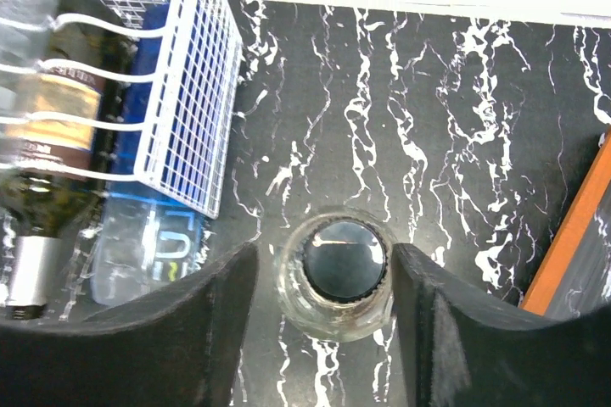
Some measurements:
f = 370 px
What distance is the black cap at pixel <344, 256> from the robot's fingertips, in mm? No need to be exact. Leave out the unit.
31
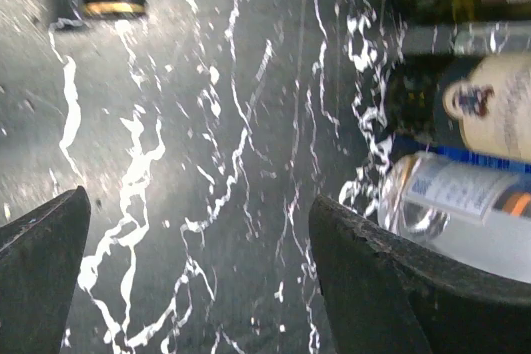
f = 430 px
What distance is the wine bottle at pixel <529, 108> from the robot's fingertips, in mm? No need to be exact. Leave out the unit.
234
